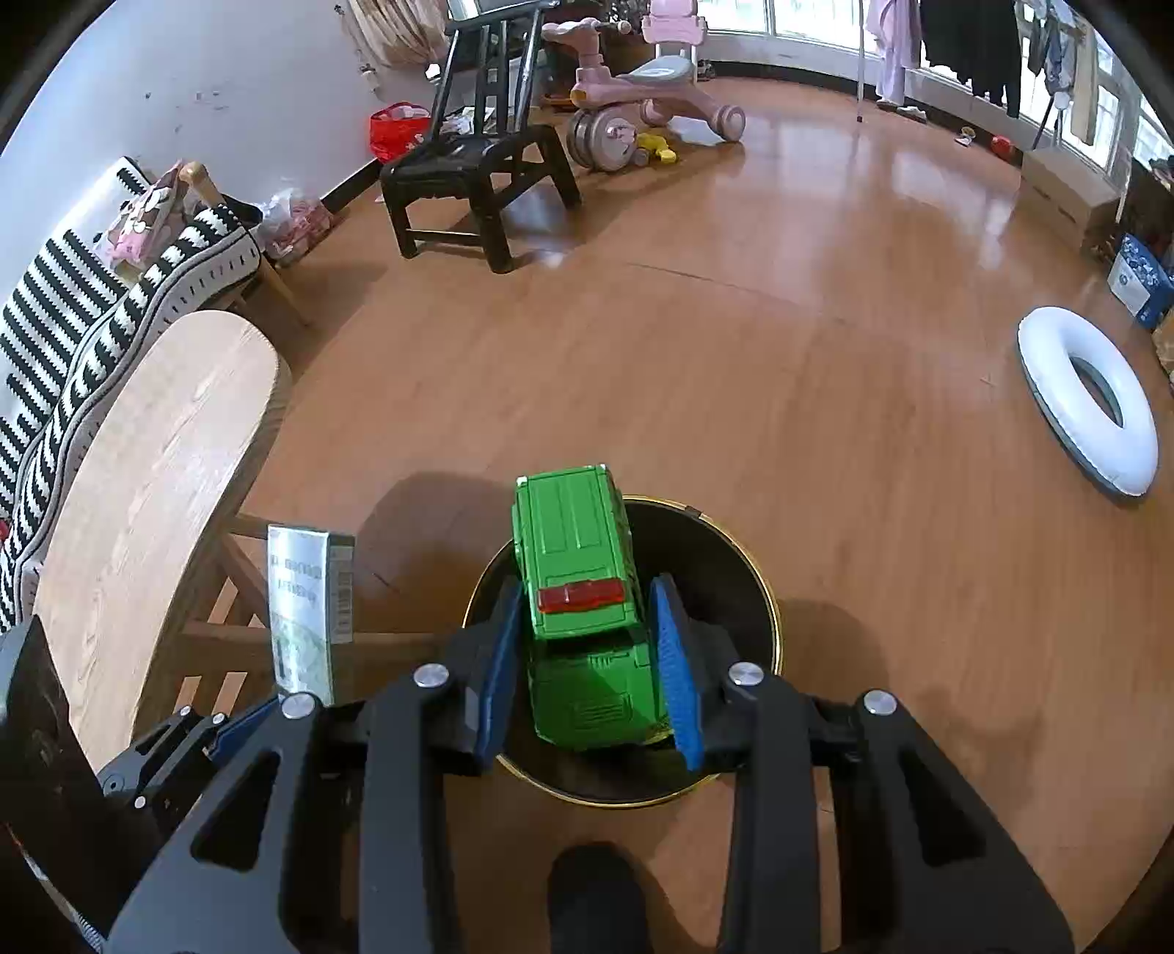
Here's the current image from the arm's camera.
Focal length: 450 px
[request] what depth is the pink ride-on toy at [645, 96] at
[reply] ~1.00m
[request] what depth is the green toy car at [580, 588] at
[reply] ~0.11m
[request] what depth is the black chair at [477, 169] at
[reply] ~0.77m
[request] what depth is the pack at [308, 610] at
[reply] ~0.13m
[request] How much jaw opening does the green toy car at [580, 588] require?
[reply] ~0.03m
